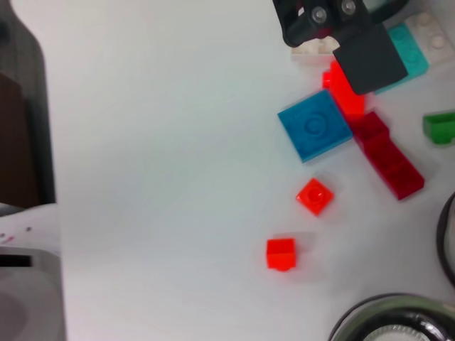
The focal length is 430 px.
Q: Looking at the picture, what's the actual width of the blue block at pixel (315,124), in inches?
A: 1.2 inches
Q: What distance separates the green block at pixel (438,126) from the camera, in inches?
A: 9.1 inches
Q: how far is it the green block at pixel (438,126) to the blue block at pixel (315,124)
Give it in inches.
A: 2.5 inches
